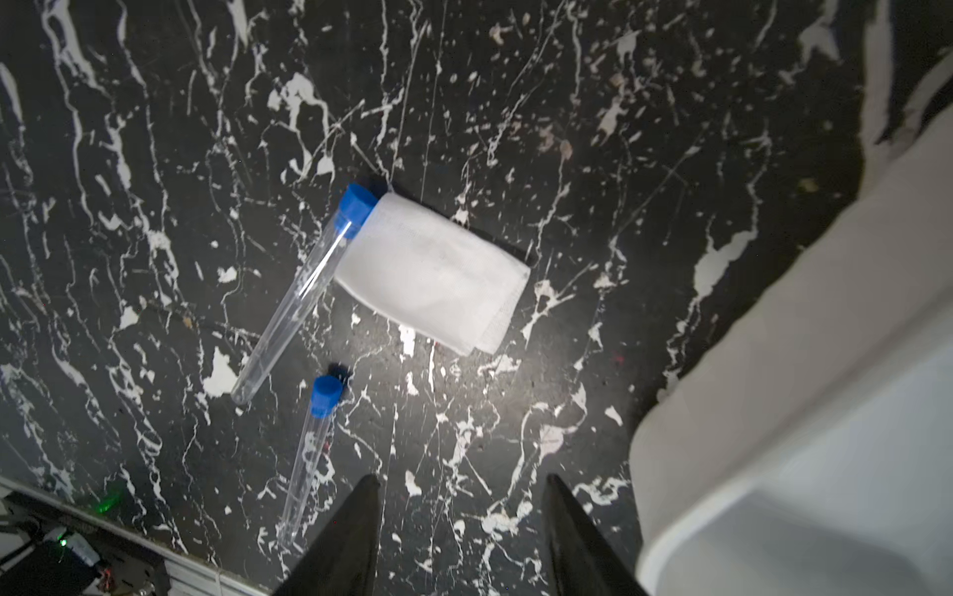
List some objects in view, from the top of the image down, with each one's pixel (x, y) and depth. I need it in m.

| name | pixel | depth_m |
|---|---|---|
| folded white cloth | [420, 269] | 0.158 |
| test tube with blue cap | [311, 280] | 0.180 |
| test tube with blue cap | [327, 390] | 0.192 |

